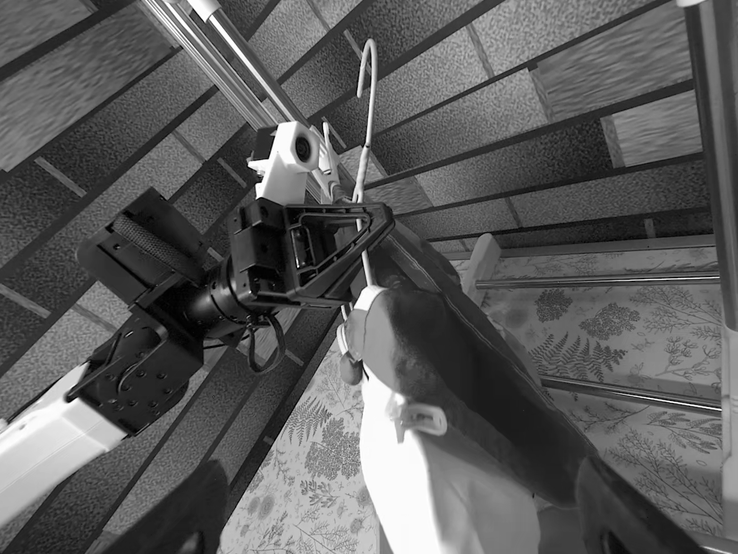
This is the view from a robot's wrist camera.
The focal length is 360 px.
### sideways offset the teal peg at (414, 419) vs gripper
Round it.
Right by 1cm

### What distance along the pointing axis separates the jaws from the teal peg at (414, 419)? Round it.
9cm

